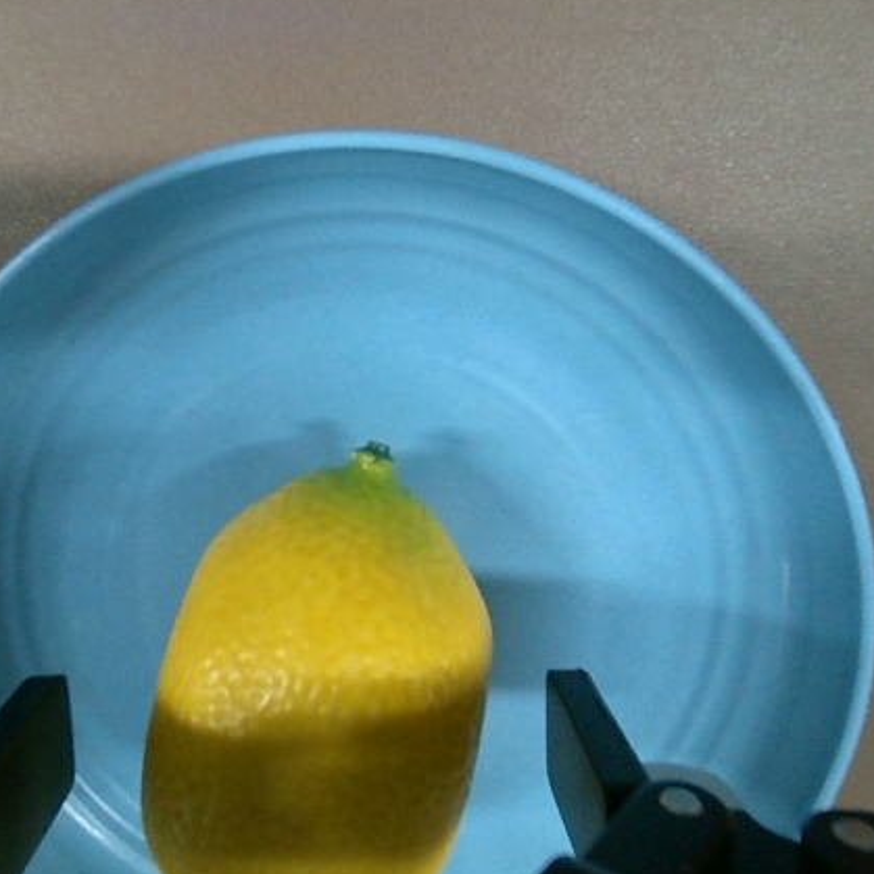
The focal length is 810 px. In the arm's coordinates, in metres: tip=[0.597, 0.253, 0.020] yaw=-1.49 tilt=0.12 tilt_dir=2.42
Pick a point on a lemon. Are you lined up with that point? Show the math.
Lemon: pixel (318, 691)
Spot straight below the gripper: (310, 683)
Offset right in the image ~ 0.008 m
Offset up in the image ~ 0.022 m
Image right, in the arm's axes = (cos(yaw), sin(yaw)) = (cos(-1.49), sin(-1.49)) = (0.081, -0.997)
Image up, in the arm's axes = (-sin(yaw), cos(yaw)) = (0.997, 0.081)
Move = offset right * image right + offset up * image up = 0.008 * (0.081, -0.997) + 0.022 * (0.997, 0.081) = (0.023, -0.006) m
Target = tip + move = (0.597, 0.253) + (0.023, -0.006) = (0.620, 0.247) m
Length of the move = sqrt(0.023**2 + (-0.006)**2) = 0.024 m
Lined up (within 0.02 m)? 0.024 >= 0.02, so no
